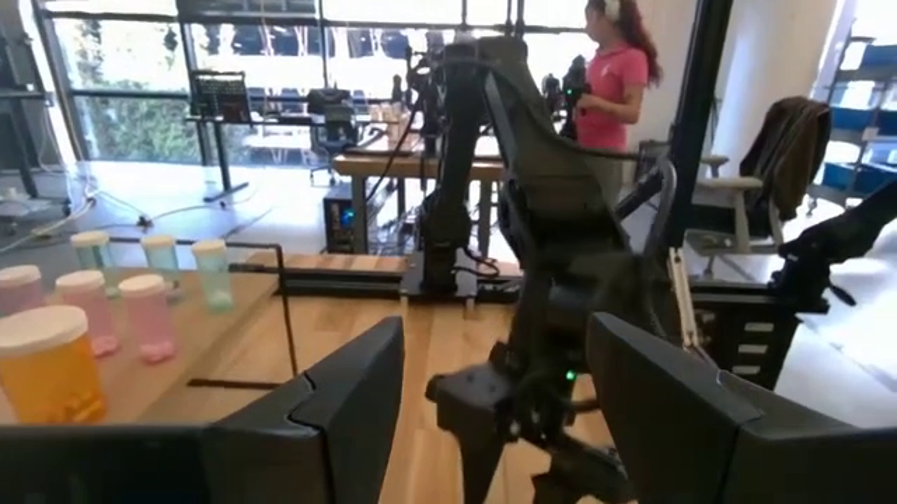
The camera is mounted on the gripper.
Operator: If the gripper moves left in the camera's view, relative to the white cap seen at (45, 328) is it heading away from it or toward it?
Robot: toward it
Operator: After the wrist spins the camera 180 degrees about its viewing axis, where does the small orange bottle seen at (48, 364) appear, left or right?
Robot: right
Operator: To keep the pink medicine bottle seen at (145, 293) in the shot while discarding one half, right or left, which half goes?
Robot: right
